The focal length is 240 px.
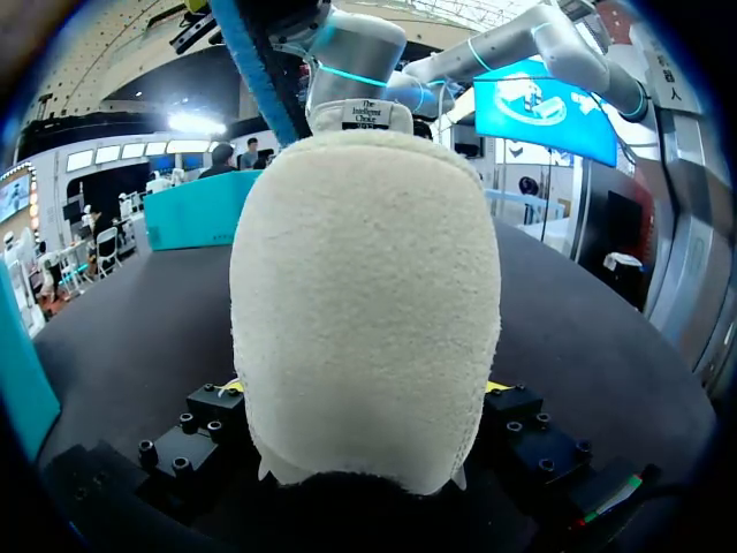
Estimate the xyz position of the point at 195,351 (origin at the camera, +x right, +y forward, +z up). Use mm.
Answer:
(-136, 154, -56)

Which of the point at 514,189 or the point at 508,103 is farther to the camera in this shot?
the point at 514,189

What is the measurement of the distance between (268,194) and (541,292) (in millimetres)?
308

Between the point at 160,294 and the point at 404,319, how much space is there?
1.105 ft

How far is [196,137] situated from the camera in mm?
4098

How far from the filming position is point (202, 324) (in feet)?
0.612

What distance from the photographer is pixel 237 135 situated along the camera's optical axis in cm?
474.6

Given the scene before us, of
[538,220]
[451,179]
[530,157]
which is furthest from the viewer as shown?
[530,157]

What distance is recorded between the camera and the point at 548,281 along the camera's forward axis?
0.268 meters

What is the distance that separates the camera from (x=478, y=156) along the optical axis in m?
4.168

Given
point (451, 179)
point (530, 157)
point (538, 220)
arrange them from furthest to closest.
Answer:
point (530, 157) > point (538, 220) > point (451, 179)

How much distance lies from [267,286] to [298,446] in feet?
0.123

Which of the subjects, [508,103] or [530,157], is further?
[530,157]

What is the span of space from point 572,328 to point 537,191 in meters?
3.788

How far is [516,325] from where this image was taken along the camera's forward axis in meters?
0.187

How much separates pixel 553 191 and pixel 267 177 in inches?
142.73

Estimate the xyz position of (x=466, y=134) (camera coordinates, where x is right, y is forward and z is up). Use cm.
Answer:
(224.9, 438.2, 330.6)

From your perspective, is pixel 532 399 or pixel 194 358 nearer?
pixel 532 399

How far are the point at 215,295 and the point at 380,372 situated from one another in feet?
0.850

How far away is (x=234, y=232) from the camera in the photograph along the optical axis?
0.402 metres

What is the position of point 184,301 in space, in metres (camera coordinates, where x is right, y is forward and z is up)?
(-0.207, 0.222, -0.022)

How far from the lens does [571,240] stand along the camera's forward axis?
1343mm

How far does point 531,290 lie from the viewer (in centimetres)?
24.5
